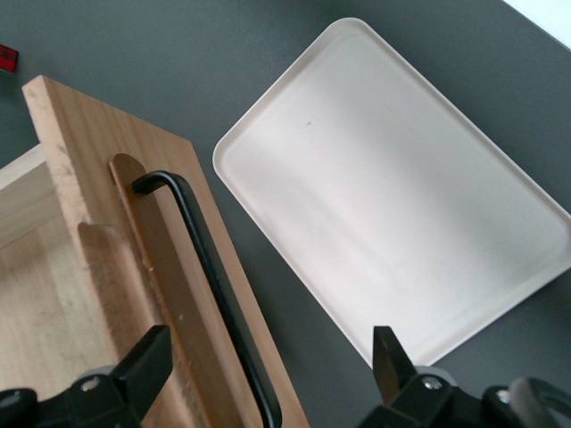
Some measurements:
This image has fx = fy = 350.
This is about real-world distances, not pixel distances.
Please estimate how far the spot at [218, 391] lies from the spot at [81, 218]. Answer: I'd say 115 mm.
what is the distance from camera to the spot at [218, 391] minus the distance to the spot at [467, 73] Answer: My estimate is -203 mm.
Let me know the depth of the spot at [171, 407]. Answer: Roughly 166 mm.
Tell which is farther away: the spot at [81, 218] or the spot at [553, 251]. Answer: Looks like the spot at [553, 251].
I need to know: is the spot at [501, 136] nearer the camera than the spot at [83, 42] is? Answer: Yep.
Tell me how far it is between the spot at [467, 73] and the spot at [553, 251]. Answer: Best guess: 216 mm.
